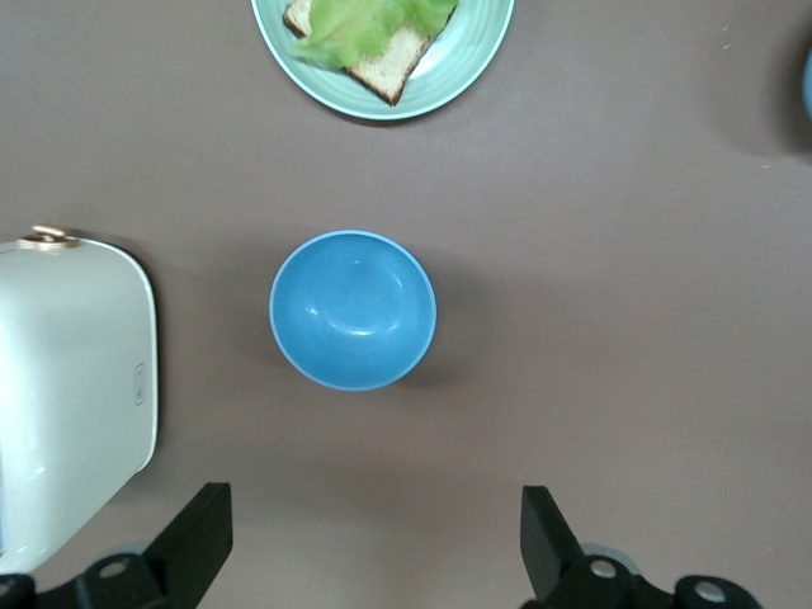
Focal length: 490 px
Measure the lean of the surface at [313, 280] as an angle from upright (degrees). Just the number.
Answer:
49
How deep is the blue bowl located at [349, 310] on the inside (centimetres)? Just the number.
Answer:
4
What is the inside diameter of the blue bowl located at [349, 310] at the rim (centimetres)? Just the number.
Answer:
12
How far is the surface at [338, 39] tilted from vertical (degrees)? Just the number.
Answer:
70
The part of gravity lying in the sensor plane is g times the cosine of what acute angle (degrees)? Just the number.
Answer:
76
